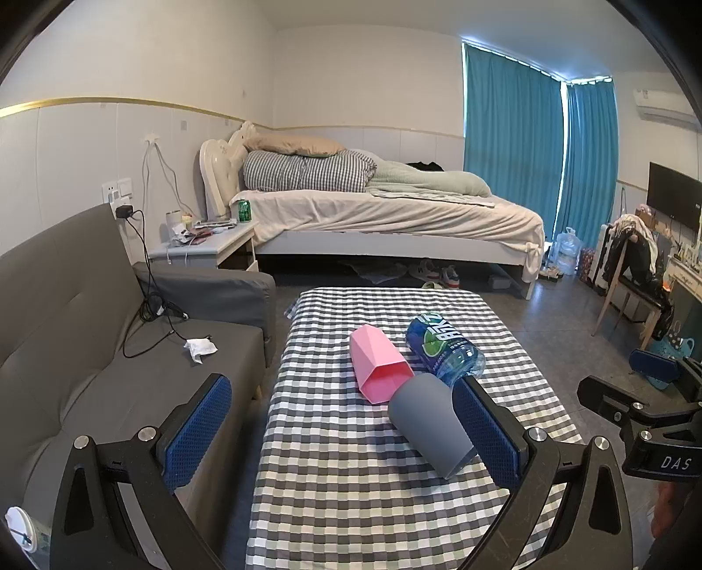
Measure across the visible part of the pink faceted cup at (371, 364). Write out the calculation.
Actual size ≈ 6.0 cm
Edge pixels: (355, 377), (396, 347)
Size in the image = √((396 − 355)² + (377 − 347)²) = 51 px
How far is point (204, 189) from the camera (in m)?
1.405
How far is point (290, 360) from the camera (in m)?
0.377
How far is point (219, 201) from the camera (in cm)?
140.1
